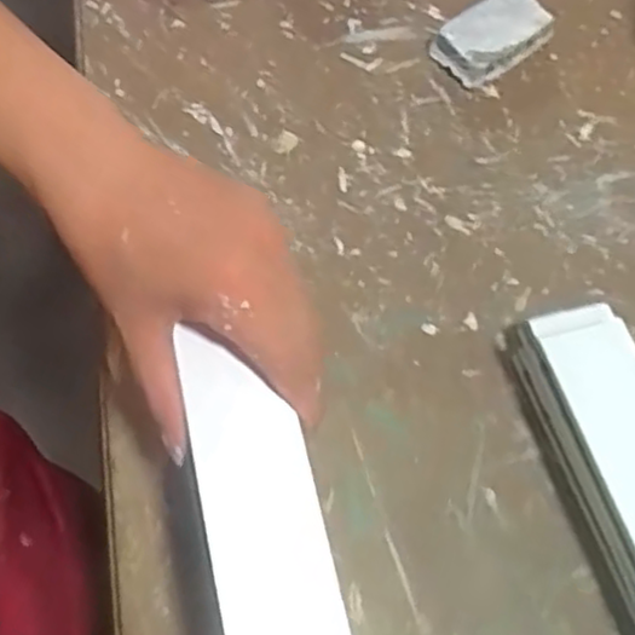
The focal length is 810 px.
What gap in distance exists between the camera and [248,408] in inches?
12.03

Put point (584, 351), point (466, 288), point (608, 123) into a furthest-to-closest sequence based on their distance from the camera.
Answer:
1. point (608, 123)
2. point (466, 288)
3. point (584, 351)

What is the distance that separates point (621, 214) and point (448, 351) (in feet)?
0.423

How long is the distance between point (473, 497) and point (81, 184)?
9.15 inches

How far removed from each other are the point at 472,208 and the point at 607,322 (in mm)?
98

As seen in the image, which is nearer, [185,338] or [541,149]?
[185,338]

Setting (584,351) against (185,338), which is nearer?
(185,338)

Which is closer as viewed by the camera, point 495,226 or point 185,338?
point 185,338

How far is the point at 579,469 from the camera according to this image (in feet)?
1.219

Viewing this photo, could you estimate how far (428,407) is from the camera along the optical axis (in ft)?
1.351

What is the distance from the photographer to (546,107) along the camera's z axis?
478 millimetres

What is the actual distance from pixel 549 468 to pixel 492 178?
15.6 cm

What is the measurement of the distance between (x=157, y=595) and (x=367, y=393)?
13.2 centimetres

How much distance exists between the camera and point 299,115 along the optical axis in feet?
1.511

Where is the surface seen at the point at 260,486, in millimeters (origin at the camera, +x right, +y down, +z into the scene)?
(-21, 59, 299)

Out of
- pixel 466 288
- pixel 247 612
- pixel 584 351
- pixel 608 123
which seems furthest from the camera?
pixel 608 123

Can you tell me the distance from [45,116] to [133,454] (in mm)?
171

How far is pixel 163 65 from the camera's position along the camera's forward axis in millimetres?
469

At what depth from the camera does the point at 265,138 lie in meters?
0.456

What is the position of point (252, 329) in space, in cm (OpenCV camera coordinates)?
(-2.3, 0.4, 28.3)

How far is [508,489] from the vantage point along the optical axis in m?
0.403

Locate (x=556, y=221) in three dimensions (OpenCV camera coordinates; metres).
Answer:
(0.128, -0.054, 0.454)

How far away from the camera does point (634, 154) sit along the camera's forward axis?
472mm
